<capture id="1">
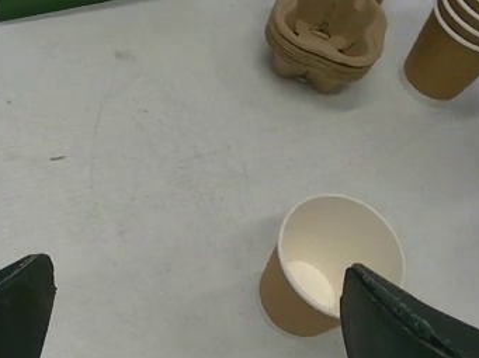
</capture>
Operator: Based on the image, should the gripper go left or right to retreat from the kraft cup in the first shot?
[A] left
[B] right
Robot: A
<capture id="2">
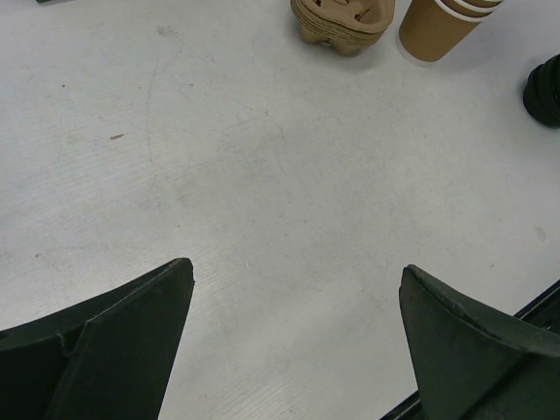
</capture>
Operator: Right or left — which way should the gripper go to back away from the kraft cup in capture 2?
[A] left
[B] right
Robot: A
